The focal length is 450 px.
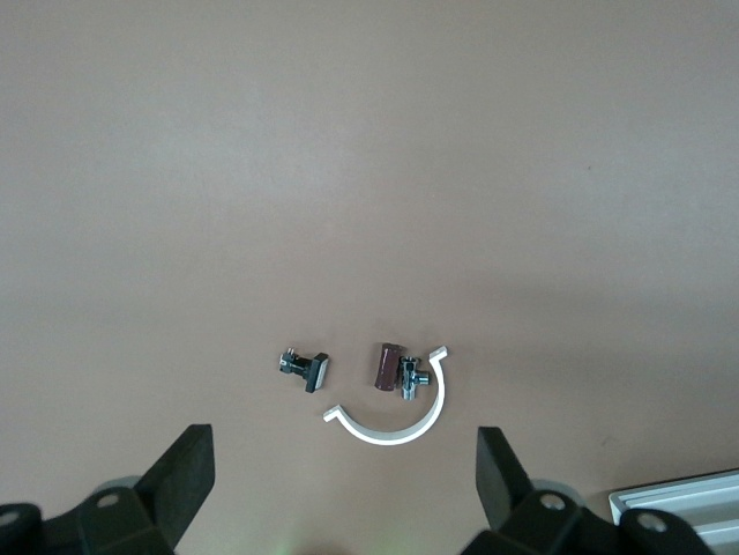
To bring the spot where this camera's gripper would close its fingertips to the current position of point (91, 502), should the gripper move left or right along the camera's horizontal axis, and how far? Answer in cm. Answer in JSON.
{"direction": "left", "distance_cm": 5.7}

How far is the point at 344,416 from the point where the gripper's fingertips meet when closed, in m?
0.491

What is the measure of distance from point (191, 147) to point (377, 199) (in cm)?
26.2

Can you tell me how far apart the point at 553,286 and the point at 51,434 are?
2.549 feet

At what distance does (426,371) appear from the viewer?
63.1cm

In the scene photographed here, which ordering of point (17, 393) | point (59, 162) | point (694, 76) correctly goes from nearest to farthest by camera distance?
point (694, 76) → point (59, 162) → point (17, 393)

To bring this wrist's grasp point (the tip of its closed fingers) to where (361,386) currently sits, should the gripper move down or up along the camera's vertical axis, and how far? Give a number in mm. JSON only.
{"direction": "down", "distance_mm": 87}

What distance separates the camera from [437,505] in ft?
2.184

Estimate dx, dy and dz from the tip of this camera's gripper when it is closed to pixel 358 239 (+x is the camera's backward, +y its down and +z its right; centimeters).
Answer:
(-44.7, -12.0, -1.0)

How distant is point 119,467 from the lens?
68.4 cm

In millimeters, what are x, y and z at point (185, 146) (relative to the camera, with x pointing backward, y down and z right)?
(-604, -185, -255)

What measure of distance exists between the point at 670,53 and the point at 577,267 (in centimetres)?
28.6

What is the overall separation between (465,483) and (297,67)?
628 millimetres

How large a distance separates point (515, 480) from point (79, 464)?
2.584 ft

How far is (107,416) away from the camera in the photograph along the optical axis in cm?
67.2

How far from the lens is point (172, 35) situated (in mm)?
583

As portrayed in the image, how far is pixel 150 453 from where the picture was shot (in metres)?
0.677

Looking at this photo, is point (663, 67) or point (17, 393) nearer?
point (663, 67)

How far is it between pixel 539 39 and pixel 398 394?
505mm

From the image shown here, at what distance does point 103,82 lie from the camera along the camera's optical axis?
597mm

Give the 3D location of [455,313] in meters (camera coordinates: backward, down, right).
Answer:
(-0.620, 0.043, 0.114)

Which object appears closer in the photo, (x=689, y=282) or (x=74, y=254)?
(x=689, y=282)

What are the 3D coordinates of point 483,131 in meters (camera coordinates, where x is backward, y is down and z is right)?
(-0.581, -0.197, 0.143)

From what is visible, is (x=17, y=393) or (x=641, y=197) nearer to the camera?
(x=641, y=197)

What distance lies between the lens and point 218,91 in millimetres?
591

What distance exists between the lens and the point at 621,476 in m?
0.645

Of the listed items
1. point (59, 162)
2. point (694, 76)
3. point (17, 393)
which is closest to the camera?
point (694, 76)
